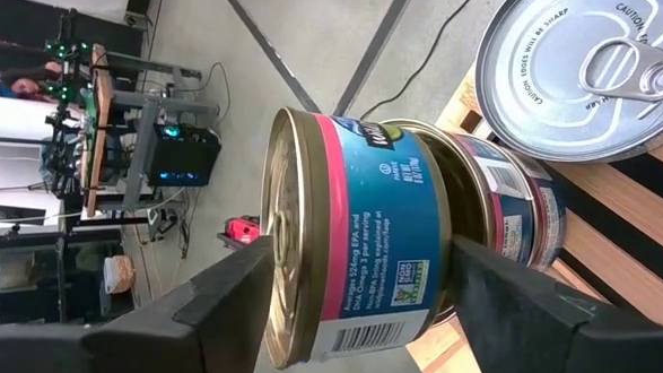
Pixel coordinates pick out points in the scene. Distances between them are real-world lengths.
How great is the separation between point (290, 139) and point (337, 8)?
199.5cm

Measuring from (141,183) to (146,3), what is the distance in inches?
111.20

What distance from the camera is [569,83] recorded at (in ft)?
0.50

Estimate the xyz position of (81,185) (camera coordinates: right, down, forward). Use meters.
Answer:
(-2.112, -0.005, 3.044)

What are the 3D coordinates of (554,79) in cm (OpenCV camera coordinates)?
(9.5, -4.5, 15.6)

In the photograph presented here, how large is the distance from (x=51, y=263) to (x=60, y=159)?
1.90m

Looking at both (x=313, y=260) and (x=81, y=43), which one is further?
(x=81, y=43)

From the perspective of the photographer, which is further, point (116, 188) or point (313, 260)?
point (116, 188)

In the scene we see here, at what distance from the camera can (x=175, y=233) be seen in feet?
12.43

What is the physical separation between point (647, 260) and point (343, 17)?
1.91 m

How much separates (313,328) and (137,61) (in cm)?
346.9

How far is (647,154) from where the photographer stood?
15.5 cm

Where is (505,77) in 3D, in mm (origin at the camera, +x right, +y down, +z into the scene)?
(82, -51, 172)

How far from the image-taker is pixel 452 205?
0.416 ft

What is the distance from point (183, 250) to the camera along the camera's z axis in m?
3.61

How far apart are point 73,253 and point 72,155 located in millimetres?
2177

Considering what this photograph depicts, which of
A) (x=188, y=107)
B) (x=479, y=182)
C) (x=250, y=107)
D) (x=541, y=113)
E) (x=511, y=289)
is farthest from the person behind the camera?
(x=188, y=107)

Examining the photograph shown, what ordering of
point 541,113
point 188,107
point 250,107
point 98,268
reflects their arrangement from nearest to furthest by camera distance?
point 541,113
point 250,107
point 188,107
point 98,268

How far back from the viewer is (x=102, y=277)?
478.5cm

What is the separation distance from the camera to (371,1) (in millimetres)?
1703

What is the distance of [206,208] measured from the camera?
10.508 feet

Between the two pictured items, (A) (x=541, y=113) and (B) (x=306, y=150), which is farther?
(A) (x=541, y=113)

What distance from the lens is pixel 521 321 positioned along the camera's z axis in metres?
0.07
